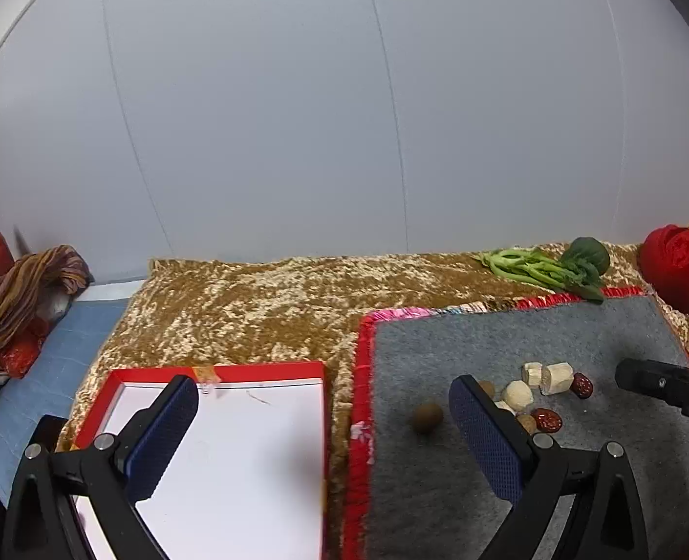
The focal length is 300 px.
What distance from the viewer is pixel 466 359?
258mm

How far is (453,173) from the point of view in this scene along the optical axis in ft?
1.17

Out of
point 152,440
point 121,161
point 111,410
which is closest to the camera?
point 152,440

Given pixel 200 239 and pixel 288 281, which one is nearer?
pixel 288 281

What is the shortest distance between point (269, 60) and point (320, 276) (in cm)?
28.7

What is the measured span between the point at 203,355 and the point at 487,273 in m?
0.35

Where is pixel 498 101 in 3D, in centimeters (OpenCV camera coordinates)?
(19.6, -22.4, 29.4)

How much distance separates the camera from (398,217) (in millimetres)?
397

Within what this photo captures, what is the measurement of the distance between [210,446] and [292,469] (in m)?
0.08

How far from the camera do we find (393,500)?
0.533 feet

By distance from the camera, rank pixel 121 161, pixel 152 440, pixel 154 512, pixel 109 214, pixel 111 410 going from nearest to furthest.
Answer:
pixel 152 440 < pixel 154 512 < pixel 111 410 < pixel 121 161 < pixel 109 214

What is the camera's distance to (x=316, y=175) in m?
0.37

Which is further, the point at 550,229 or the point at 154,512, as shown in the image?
the point at 550,229

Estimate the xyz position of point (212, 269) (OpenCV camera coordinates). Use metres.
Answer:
(-0.204, -0.017, 0.437)

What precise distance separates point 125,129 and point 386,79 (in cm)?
38.2

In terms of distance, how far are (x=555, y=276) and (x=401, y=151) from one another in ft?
0.81

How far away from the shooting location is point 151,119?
0.32 m

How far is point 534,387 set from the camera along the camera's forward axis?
8.58 inches

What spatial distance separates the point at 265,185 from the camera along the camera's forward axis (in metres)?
0.38

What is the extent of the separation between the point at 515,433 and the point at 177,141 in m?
0.46

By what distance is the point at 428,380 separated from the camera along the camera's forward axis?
9.67 inches

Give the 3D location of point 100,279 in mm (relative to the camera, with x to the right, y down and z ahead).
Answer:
(-525, -6, 497)

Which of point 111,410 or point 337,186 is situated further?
point 337,186
